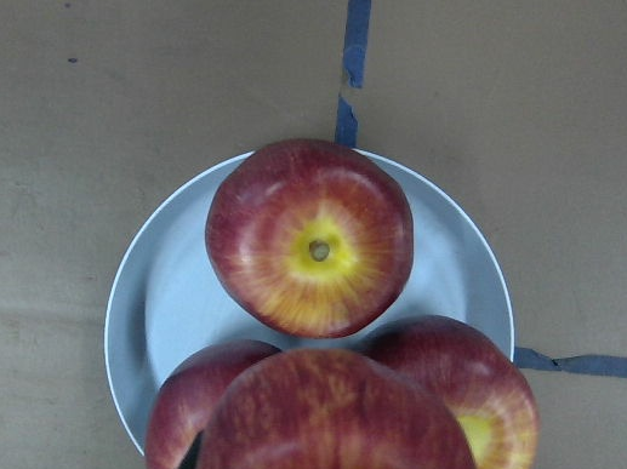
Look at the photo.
Q1. The plate located at column 169, row 309 is how far from the apple located at column 309, row 224? In m, please.
A1. 0.106m

Q2. Jaw opening for the apple located at column 309, row 224? In m, please.
A2. 0.074m

